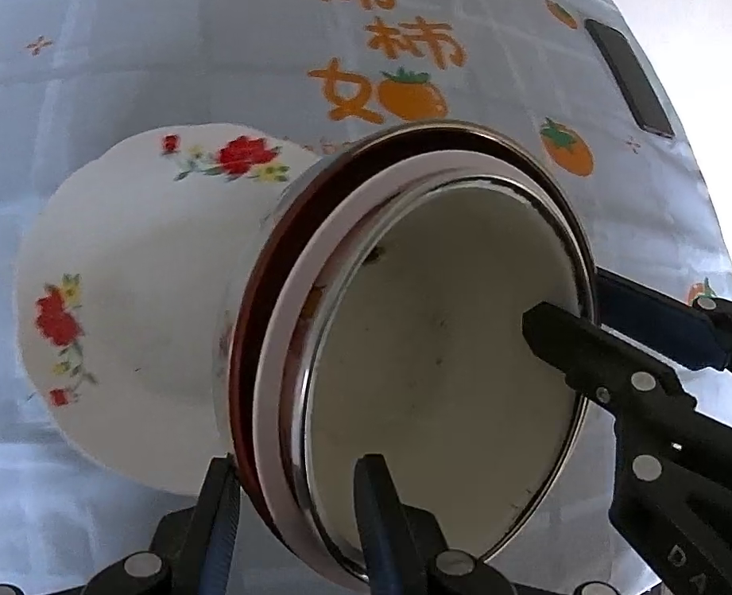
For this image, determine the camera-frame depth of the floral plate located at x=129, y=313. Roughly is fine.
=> 22 cm.
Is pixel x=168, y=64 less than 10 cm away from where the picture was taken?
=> No.
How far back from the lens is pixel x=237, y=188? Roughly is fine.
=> 24 cm.
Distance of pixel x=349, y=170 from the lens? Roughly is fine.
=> 10 cm.
